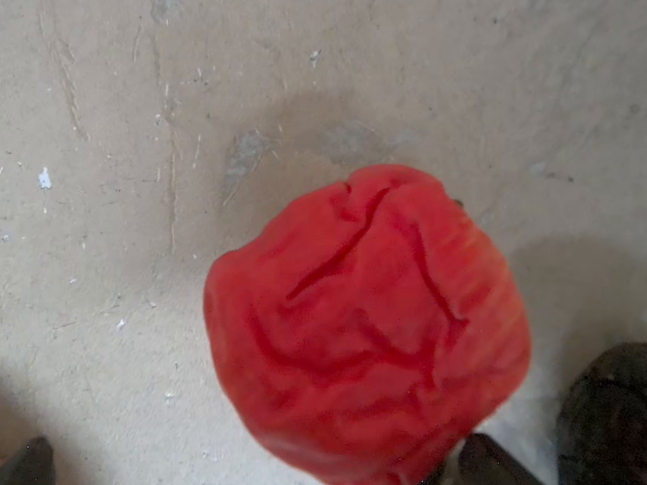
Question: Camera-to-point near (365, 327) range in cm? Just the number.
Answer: 8.9

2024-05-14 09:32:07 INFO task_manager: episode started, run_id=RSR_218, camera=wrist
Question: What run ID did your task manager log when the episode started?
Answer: RSR_218

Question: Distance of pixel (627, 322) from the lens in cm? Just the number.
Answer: 14.9

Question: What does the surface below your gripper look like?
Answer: It is a flat, pale greyish-beige surface with scuffs, scratches and small white specks.

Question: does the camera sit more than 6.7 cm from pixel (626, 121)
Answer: yes

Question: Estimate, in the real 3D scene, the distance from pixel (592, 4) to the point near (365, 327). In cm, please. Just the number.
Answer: 13.2

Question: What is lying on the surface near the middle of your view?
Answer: A red, rounded object

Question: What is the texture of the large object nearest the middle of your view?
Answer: It is wrinkled, with deep creases and folds across its skin.

